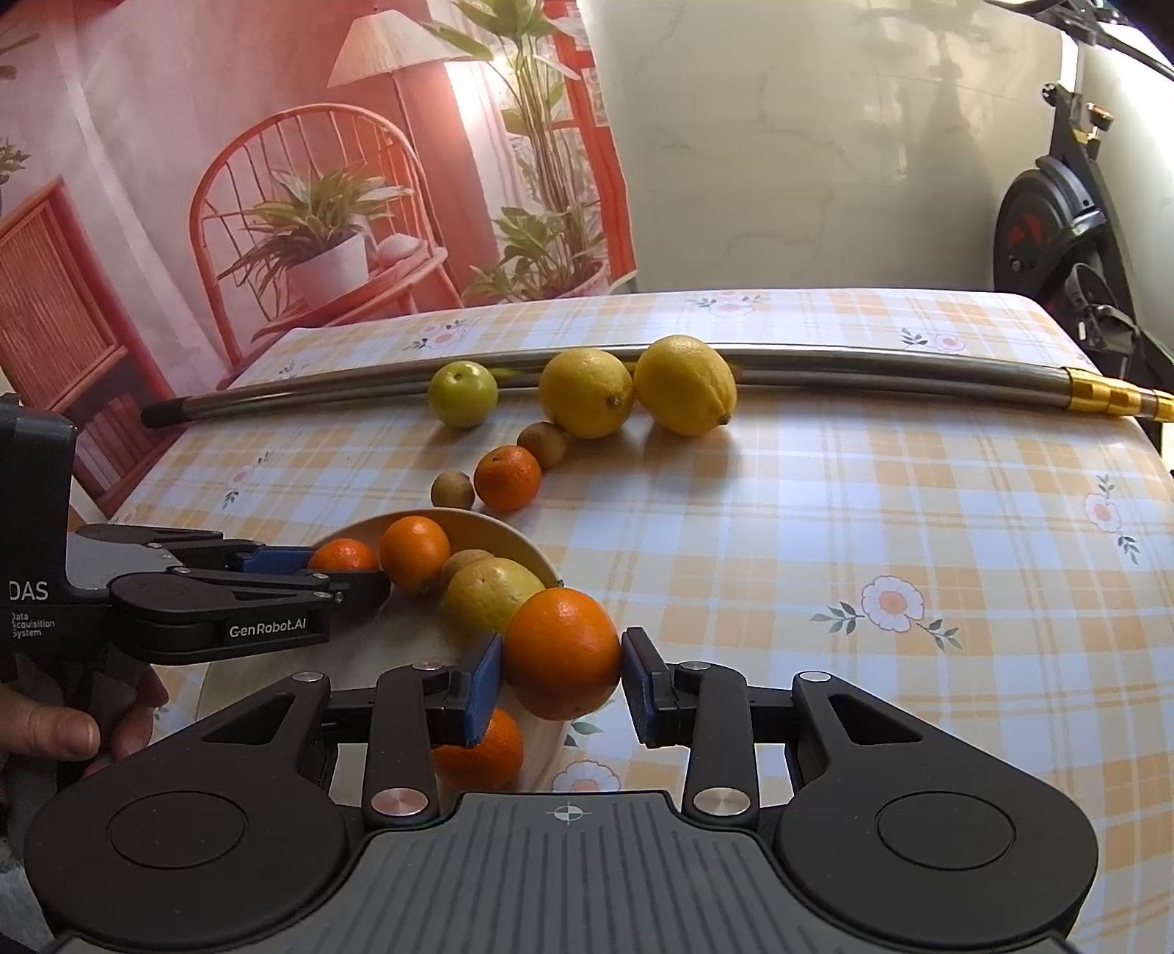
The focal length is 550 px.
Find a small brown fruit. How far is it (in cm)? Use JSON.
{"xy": [540, 439], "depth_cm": 31.7}
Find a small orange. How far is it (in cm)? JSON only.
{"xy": [413, 548], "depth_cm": 25.8}
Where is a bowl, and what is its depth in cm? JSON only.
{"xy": [409, 630], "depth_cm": 26.3}
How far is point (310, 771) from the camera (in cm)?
6.8
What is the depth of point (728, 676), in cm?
9.3
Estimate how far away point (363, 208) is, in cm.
75.3
